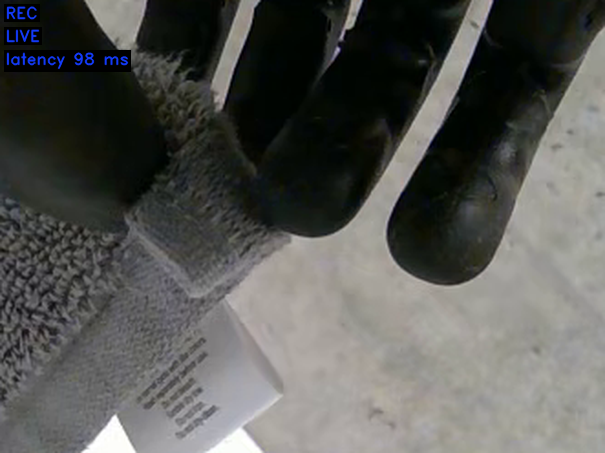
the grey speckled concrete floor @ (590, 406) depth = 61.7 cm
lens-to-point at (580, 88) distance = 61.3 cm
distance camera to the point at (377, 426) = 65.1 cm
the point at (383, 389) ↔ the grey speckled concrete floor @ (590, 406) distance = 17.0 cm
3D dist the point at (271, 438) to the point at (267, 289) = 14.2 cm
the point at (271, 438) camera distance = 66.8 cm
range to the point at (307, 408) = 66.2 cm
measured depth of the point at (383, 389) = 64.9 cm
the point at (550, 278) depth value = 62.1 cm
